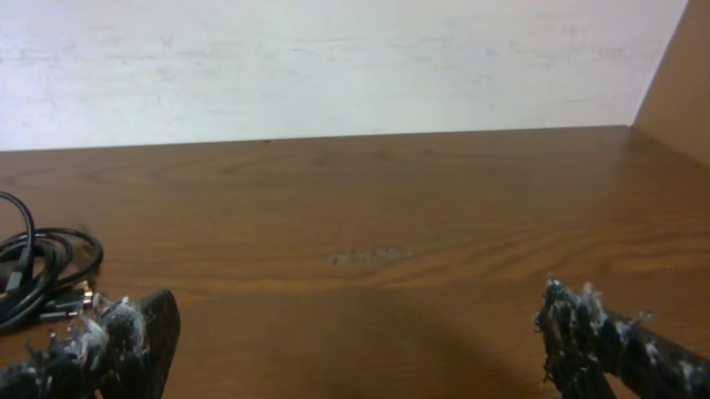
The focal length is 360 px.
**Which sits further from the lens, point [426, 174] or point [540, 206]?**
Point [426, 174].

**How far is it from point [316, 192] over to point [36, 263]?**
30.2 cm.

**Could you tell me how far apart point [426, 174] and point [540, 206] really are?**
15.0 cm.

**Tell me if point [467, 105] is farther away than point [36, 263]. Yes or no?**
Yes.

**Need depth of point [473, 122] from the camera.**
62.3 cm.

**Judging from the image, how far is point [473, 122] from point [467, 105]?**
3.3 cm.

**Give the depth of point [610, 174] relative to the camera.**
50.0 cm.

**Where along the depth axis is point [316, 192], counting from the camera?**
47.0 cm.

